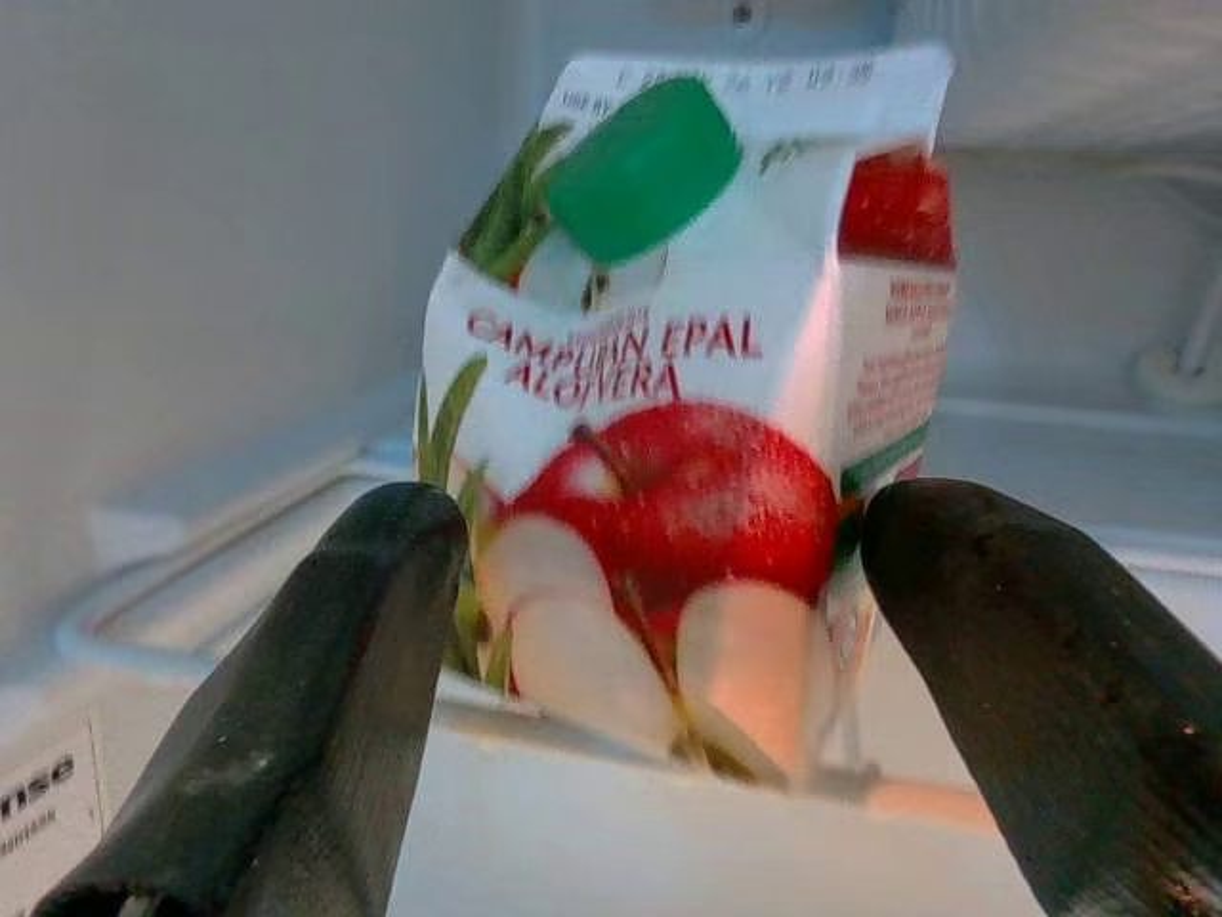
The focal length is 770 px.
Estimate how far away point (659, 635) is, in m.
0.097
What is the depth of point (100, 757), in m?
0.155
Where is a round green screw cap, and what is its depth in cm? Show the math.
Pixel: (659, 161)
Opposite edges: (567, 234), (721, 111)
Apparent size = √((721 − 567)² + (234 − 111)²) = 197 px
Physical size ≈ 2.7 cm
Depth = focal length × physical size ÷ apparent size = 770 × 2.7 ÷ 197 = 10.6 cm
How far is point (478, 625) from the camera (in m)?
0.111
